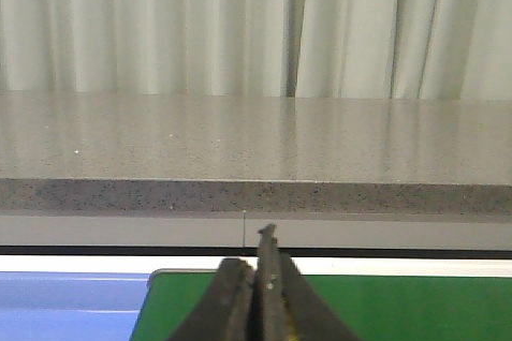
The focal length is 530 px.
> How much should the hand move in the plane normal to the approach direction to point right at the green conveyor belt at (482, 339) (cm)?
right by 15.6, down by 16.0
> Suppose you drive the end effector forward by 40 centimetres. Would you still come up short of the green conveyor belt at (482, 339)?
no
